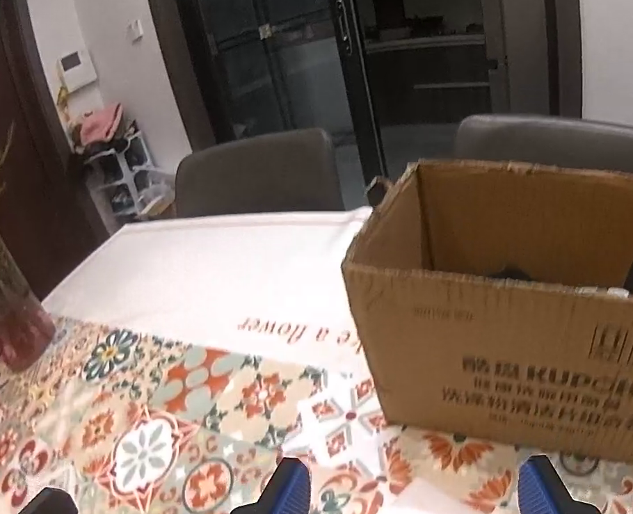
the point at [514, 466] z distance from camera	243mm
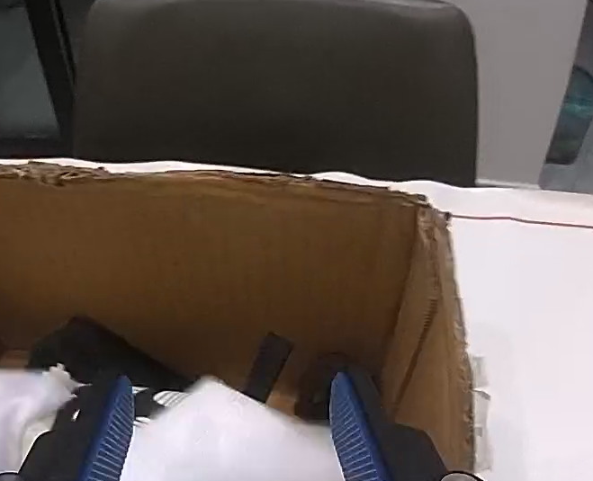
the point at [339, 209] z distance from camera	193mm
